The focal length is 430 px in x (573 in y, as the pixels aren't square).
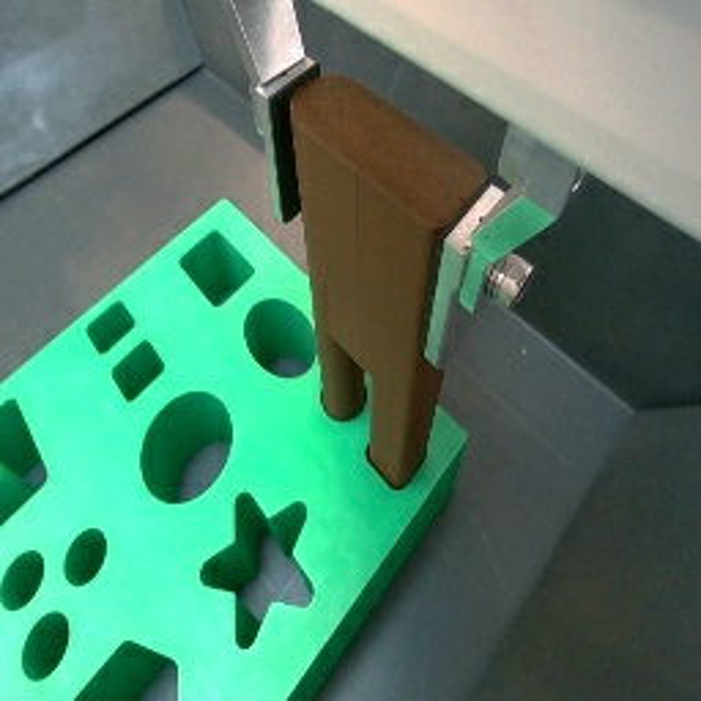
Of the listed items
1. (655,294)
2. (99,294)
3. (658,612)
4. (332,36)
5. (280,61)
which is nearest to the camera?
(280,61)

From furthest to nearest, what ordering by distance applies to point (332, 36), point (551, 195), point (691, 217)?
1. point (332, 36)
2. point (551, 195)
3. point (691, 217)

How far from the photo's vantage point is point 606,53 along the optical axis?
6.0 cm

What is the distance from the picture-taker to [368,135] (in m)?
0.12

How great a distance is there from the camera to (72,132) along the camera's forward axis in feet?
1.57

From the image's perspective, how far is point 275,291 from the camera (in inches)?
11.41

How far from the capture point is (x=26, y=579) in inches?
8.99

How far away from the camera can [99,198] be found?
1.439ft

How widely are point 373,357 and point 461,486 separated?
143 mm

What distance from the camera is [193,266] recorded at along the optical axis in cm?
32.3

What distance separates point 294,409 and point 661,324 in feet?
0.72

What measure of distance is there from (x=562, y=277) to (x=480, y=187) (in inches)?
8.38

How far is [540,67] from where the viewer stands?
6.7 centimetres

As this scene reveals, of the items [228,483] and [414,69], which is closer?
[228,483]

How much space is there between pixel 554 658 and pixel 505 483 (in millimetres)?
85

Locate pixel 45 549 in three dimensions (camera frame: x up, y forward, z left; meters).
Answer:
(-0.078, 0.221, 0.156)

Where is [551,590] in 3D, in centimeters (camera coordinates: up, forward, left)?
(-9.9, 23.3, -11.5)

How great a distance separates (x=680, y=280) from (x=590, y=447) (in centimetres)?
9.2

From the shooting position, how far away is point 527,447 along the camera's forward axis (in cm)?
28.1

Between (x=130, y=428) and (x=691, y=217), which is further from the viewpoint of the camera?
(x=130, y=428)

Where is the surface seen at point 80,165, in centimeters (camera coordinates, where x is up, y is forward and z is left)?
(15.3, 46.8, 28.9)

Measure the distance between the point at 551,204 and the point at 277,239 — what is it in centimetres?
32.1
